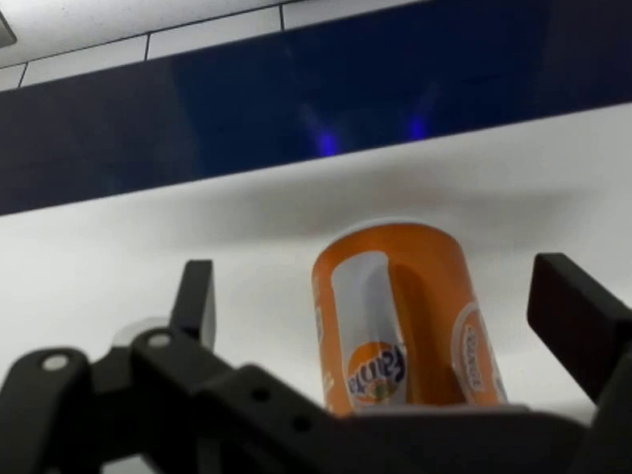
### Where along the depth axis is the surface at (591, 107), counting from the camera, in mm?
177 mm from the camera.

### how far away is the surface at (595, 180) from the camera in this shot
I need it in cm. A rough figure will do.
20 cm, roughly.

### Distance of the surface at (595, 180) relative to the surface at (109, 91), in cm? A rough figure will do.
~18 cm

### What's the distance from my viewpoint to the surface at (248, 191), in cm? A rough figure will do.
It's roughly 19 cm from the lens.

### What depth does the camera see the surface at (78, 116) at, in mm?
Close to 216 mm.

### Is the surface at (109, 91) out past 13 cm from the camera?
Yes.

